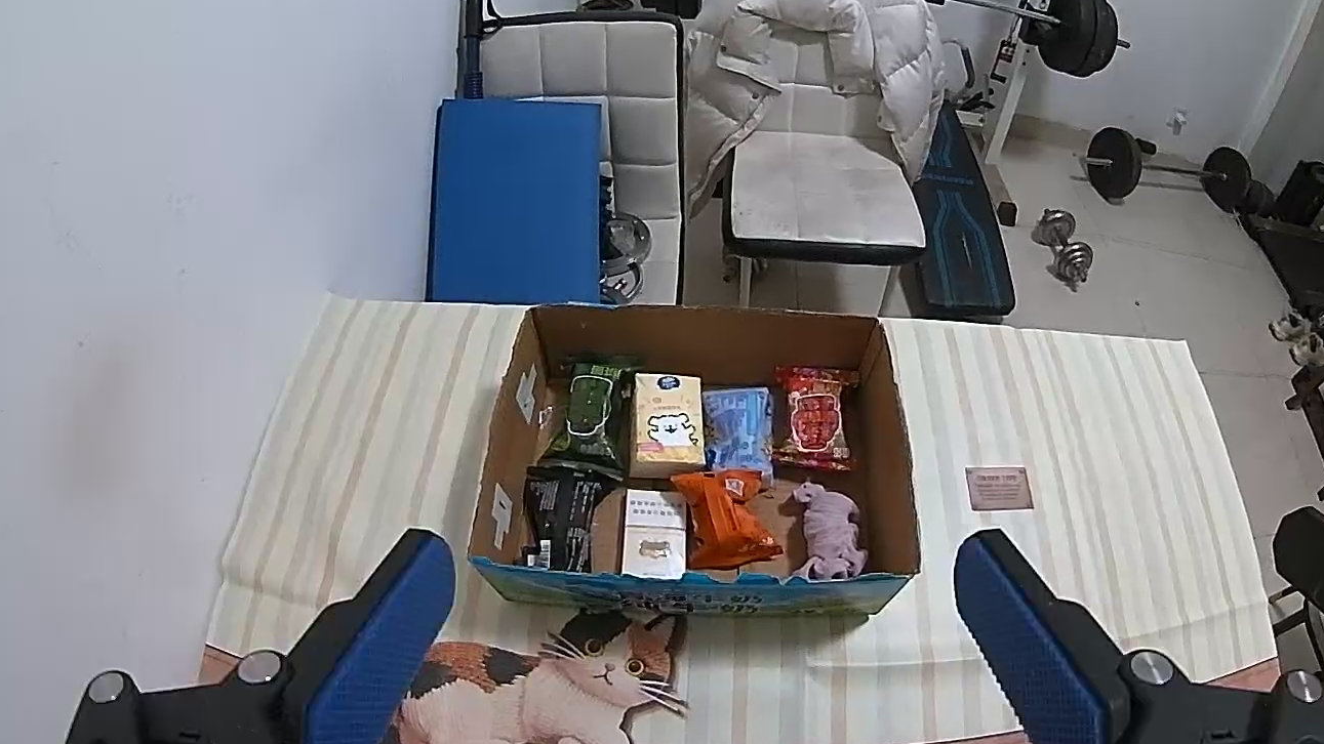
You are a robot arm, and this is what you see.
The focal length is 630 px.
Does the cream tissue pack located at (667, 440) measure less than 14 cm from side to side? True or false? true
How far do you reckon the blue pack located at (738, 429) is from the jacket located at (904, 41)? The jacket located at (904, 41) lies at a distance from the blue pack located at (738, 429) of about 109.1 cm.
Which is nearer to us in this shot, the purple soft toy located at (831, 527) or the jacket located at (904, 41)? Weighing the purple soft toy located at (831, 527) against the jacket located at (904, 41) for camera distance, the nearer is the purple soft toy.
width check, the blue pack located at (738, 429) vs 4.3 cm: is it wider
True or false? true
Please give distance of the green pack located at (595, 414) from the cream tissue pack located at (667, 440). The green pack located at (595, 414) and the cream tissue pack located at (667, 440) sit about 7.1 cm from each other.
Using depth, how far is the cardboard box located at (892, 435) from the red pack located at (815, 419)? A straight line from the cardboard box located at (892, 435) to the red pack located at (815, 419) would be 8.9 cm long.
